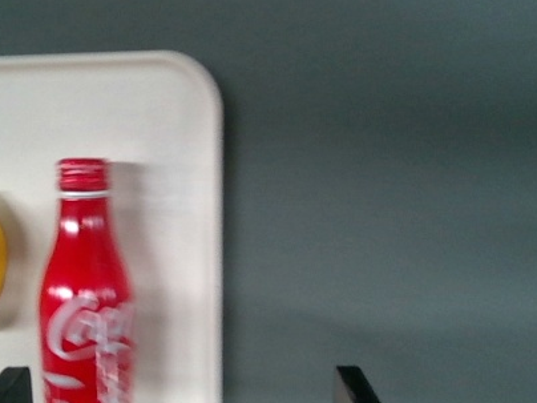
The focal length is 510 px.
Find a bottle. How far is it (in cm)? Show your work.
Position in the image: (88, 326)
Edges: (40, 334), (132, 334)
Size in pixels = 132 − 40 = 92 px
Physical size ≈ 4.6 cm
Distance from the camera = focal length × physical size ÷ size in pixels = 510 × 4.6 ÷ 92 = 25.5 cm
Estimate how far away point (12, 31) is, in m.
0.332
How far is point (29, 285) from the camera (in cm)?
33.1
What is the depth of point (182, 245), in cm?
31.6
